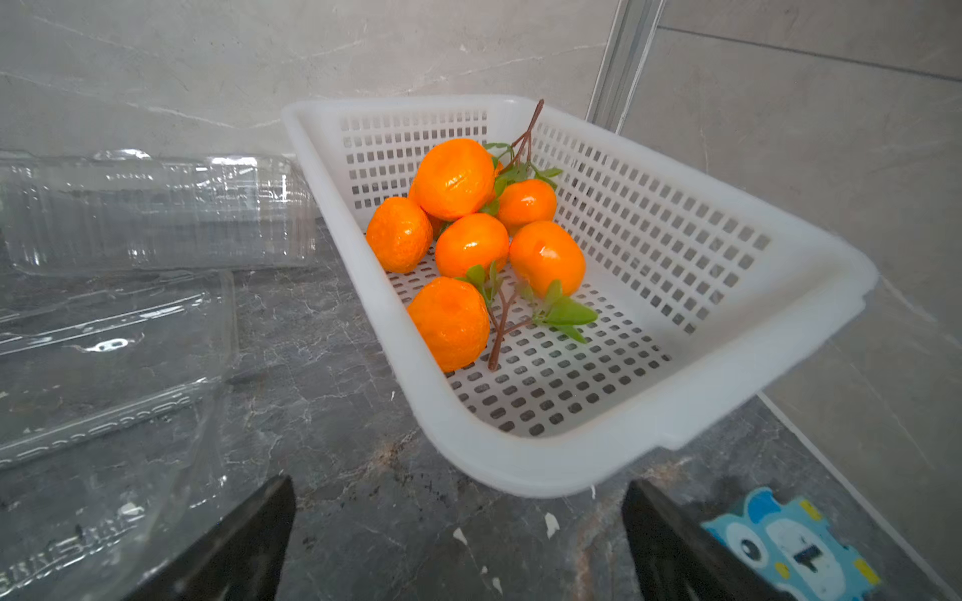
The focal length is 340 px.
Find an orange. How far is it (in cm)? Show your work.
Pixel: (446, 309)
Edge pixels: (431, 281), (476, 358)
Apparent span = sqrt((476 - 431)^2 + (358 - 281)^2) = 89 px
Actual span ≈ 5.4 cm
Distance = focal length * actual span / apparent span = 340 * 5.4 / 89 = 20.6 cm
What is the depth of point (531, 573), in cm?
15.6
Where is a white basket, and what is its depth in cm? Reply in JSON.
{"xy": [719, 289], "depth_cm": 23.5}
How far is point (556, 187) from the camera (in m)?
0.35
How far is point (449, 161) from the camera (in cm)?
24.9
